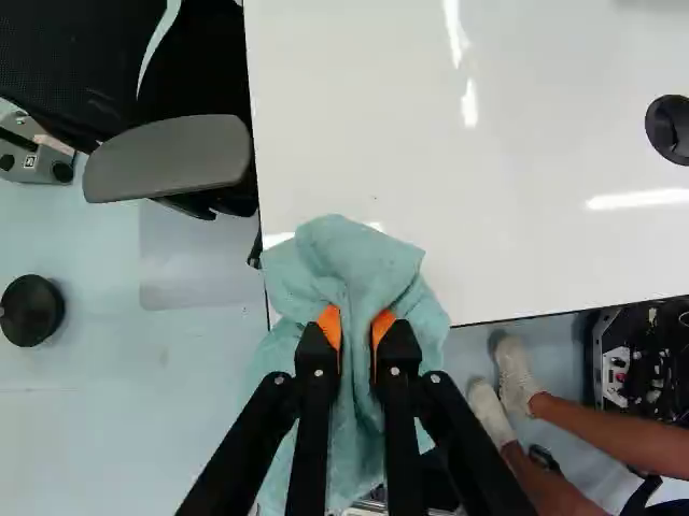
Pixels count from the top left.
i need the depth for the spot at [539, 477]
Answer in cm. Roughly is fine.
~68 cm
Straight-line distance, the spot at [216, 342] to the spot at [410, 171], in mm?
~1110 mm
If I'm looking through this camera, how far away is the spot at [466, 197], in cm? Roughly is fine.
~29 cm
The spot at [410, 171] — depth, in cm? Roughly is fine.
~30 cm
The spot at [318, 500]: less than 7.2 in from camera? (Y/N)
Y
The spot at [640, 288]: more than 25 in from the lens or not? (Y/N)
N
